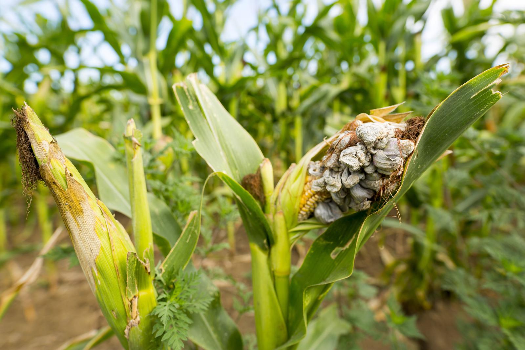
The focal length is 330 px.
Tell me if the green corn leaf @ (x=364, y=224) is nearer to the camera than 58 centimeters. -> yes
Is the distance from the camera to the thick green stem @ (x=138, y=196) greater than the distance to the spot at (x=396, y=145)? -> yes
Please report the distance between the lens and the corn cob @ (x=359, y=165). Report lengths in centimeters. Just the number. -> 25.9
How far back from the lens is the spot at (x=92, y=242) (centimeters)? Just the number. -> 27.3
Estimate the camera's range to the spot at (x=109, y=261). Report lengths in centimeters. Just the number. -> 27.7
Length of the straight line joining the corn cob @ (x=359, y=165) and the green corn leaf @ (x=364, y=224) (centimeters)? Just the number. -> 5.4
